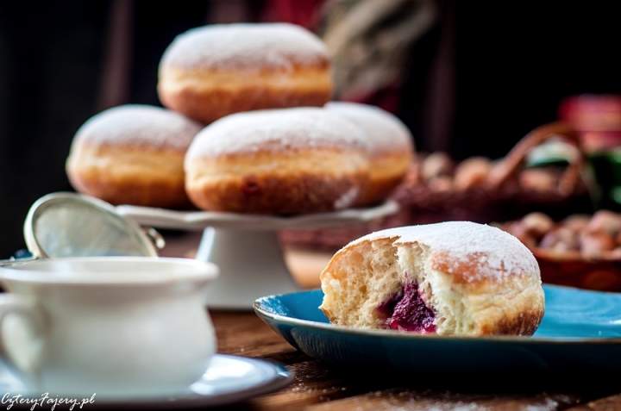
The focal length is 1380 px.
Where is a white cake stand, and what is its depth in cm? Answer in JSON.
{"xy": [248, 245], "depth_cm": 77.8}
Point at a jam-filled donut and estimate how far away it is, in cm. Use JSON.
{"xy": [435, 282], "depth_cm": 57.0}
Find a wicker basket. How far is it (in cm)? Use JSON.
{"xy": [473, 198], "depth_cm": 98.1}
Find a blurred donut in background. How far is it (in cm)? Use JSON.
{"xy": [277, 163], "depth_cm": 73.3}
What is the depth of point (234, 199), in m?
0.739
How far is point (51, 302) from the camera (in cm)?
49.1
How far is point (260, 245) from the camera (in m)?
0.779
